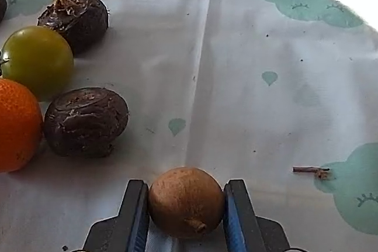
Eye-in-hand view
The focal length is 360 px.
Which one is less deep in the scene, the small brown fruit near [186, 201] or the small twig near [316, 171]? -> the small brown fruit
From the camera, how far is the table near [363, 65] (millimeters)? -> around 167 millimeters
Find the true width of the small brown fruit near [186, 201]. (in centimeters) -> around 2.4 centimeters
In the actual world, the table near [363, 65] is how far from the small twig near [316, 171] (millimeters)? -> around 69 millimeters
